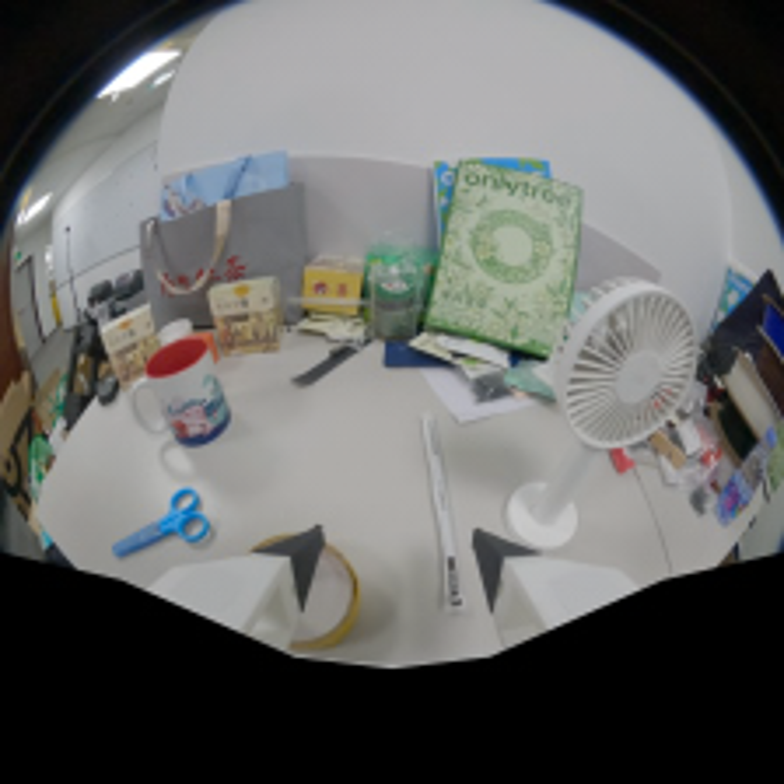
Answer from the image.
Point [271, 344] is 15 millimetres above the work surface.
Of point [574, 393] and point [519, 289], point [519, 289] is lower.
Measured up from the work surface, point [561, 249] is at 180 millimetres.
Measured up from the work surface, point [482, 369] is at 16 millimetres.
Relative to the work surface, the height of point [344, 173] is 264 millimetres.
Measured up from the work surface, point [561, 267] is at 153 millimetres.
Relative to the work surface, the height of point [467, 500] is 0 millimetres.
